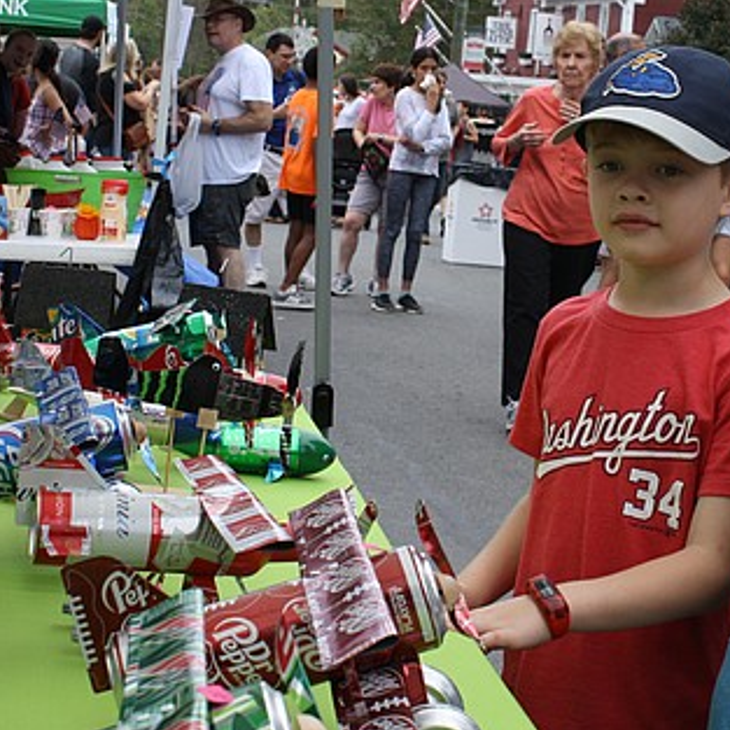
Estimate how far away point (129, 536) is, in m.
1.640
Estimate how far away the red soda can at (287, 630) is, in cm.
133.0
